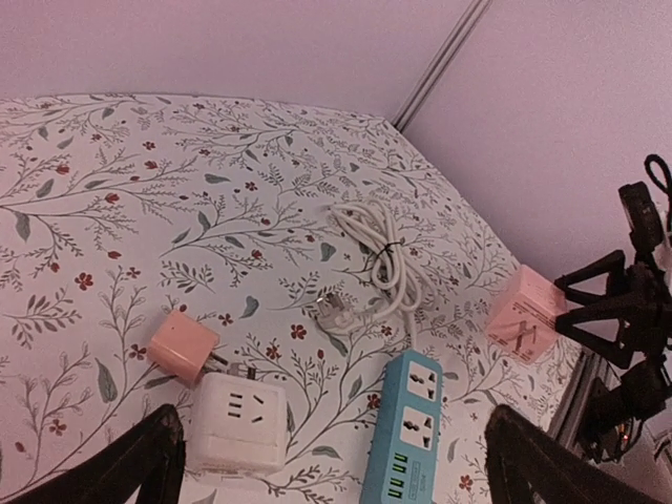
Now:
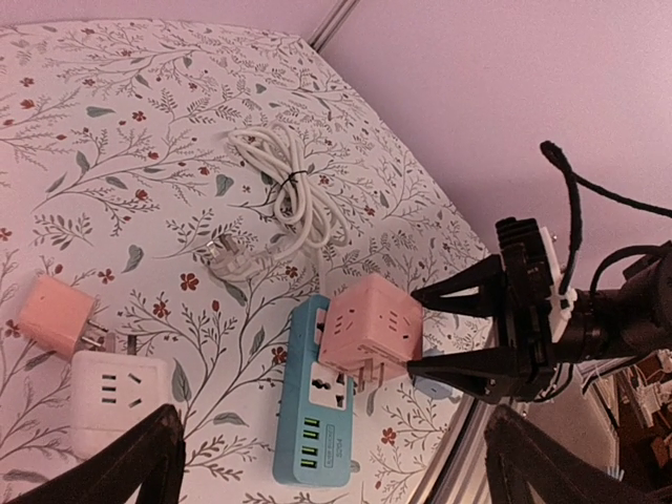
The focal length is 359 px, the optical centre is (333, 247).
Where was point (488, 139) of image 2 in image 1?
[561, 211]
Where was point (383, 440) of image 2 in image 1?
[461, 485]
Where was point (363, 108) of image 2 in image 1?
[445, 186]
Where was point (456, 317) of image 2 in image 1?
[532, 379]
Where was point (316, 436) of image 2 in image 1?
[403, 470]
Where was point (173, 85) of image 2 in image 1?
[279, 161]
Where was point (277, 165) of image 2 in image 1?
[374, 236]
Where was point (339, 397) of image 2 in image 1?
[426, 438]
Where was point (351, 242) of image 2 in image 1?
[438, 307]
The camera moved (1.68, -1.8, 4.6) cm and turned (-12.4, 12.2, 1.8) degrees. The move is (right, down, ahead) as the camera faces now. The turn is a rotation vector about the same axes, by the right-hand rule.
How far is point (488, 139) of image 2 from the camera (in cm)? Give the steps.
Match in image 1: (561, 211)
Lens distortion: too large to triangulate
Depth by eye ≈ 64.7 cm
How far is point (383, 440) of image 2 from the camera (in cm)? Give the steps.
Match in image 1: (461, 485)
Lens distortion: too large to triangulate
Depth by eye ≈ 29.7 cm
